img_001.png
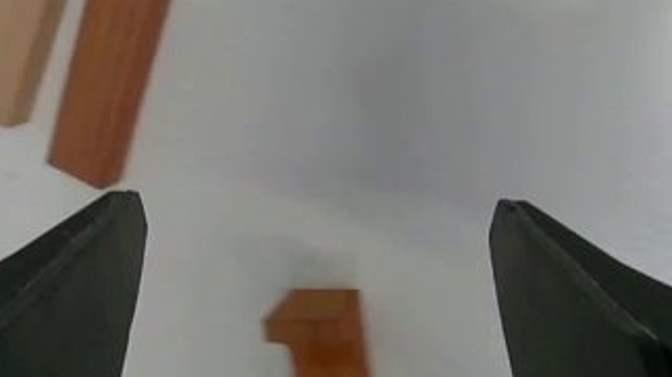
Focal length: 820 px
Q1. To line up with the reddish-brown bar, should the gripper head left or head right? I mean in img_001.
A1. left

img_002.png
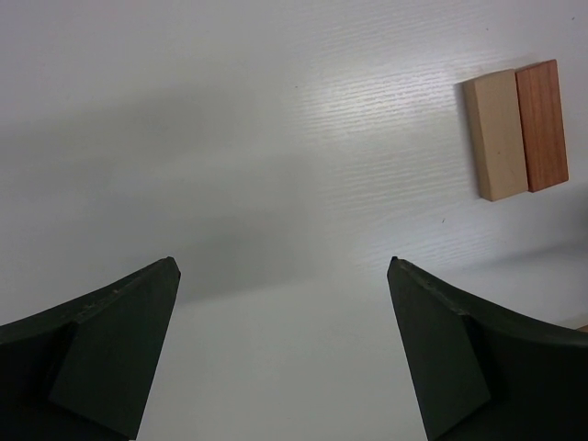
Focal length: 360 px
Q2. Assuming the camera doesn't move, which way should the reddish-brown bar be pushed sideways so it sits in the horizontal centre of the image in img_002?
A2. left

